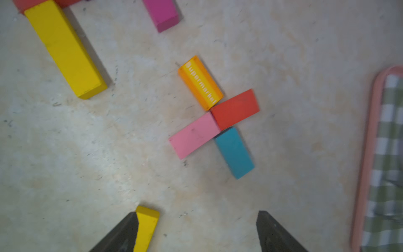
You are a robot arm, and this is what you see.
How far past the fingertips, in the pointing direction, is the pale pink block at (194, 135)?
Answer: ~3.5 inches
